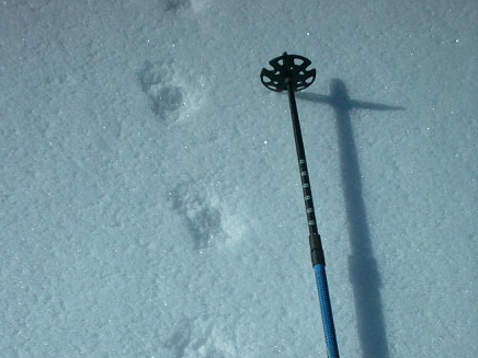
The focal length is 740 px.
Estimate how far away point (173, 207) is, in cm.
139.8
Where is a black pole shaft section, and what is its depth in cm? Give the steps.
Position in the image: (305, 181)
Opposite edges: (289, 80), (318, 262)
Size in the image = √((318 − 289)² + (262 − 80)²) = 184 px
Actual size ≈ 32.4 cm
Distance from the camera = focal length × actual size / size in the image = 740 × 32.4 / 184 = 130.3 cm
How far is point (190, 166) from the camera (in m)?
1.43
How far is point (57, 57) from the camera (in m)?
1.49
